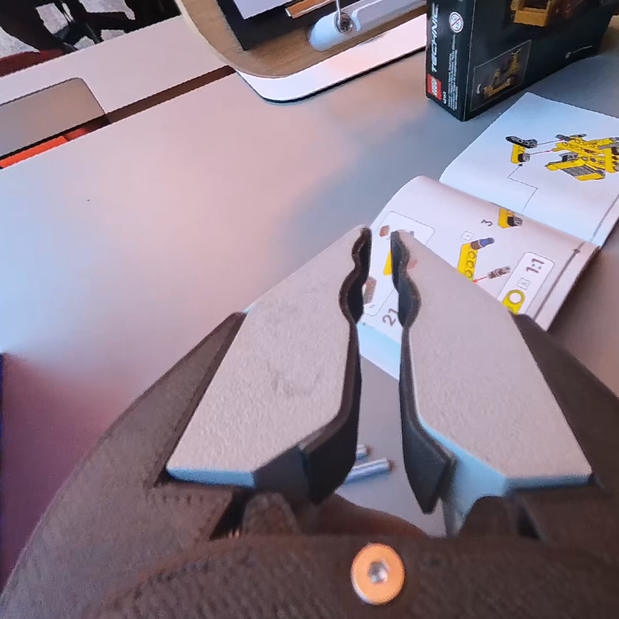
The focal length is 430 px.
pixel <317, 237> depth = 252 millimeters.
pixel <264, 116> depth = 338 millimeters.
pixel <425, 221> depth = 210 millimeters.
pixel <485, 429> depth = 68 millimeters.
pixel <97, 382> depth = 231 millimeters.
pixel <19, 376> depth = 244 millimeters.
